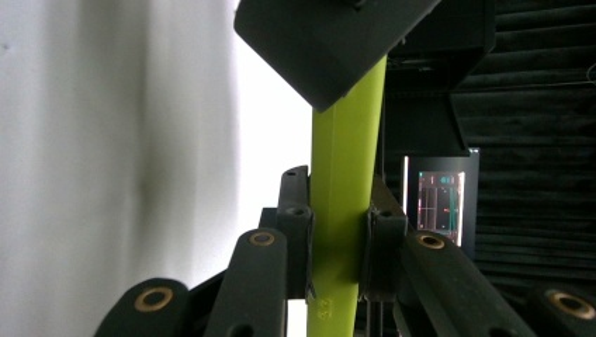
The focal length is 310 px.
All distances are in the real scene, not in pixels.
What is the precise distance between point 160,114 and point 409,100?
1629 millimetres

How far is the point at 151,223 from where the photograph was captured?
0.403 ft

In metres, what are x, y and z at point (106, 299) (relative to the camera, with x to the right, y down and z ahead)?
(-0.065, 0.045, 0.103)

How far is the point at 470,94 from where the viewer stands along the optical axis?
5.715ft

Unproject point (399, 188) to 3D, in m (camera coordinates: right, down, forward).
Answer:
(0.520, 0.105, 1.559)

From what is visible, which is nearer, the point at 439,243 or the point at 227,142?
the point at 439,243

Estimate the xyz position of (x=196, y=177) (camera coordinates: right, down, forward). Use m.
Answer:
(-0.051, 0.005, 0.152)

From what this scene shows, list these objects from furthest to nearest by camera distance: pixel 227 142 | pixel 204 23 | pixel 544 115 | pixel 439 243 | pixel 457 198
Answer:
pixel 544 115 → pixel 457 198 → pixel 227 142 → pixel 204 23 → pixel 439 243

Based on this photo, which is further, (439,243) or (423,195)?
(423,195)

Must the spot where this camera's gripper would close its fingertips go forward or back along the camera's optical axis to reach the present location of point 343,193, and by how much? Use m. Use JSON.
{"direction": "back", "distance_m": 0.037}

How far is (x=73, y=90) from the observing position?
3.59 inches

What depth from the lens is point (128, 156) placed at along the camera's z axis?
0.365 feet

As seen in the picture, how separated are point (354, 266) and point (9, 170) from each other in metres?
0.091

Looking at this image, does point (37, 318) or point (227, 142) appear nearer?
point (37, 318)

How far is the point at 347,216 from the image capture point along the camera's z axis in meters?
0.077

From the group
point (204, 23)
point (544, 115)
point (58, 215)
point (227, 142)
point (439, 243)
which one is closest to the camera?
point (439, 243)

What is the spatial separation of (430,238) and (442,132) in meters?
1.601

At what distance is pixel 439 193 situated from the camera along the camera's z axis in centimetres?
150.3

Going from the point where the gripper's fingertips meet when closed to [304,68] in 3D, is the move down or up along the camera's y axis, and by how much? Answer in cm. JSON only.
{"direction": "up", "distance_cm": 3.2}

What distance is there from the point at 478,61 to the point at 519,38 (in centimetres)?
68.7

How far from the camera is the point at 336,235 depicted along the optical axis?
0.078 meters

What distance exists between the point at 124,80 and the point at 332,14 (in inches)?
3.16

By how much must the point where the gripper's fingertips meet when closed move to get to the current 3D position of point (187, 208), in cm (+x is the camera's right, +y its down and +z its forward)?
(-6.1, 1.3, 3.3)

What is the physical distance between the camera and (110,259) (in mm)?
104

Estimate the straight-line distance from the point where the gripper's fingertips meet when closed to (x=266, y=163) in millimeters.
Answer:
135

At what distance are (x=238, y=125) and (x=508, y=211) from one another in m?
2.008

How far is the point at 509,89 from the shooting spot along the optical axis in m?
1.695
